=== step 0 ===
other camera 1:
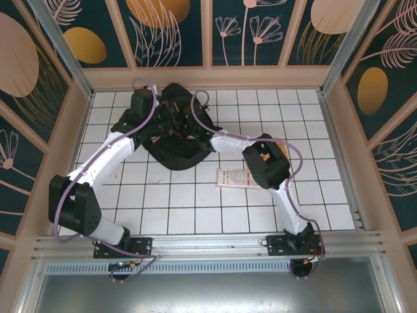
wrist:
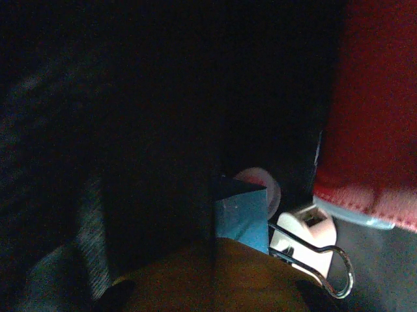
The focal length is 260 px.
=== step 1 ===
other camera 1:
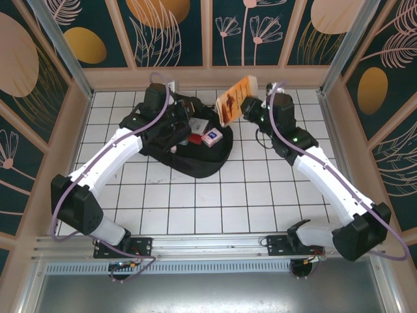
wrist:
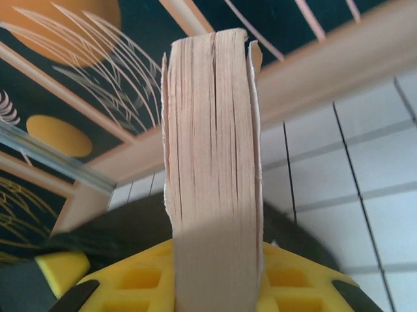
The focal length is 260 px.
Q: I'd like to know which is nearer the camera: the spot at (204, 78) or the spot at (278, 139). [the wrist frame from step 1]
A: the spot at (204, 78)
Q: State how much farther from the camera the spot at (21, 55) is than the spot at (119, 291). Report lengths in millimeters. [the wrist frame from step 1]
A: about 454 mm
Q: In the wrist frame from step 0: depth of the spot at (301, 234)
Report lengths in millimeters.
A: about 161 mm
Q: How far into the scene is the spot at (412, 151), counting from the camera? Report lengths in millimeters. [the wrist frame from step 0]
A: about 94 mm
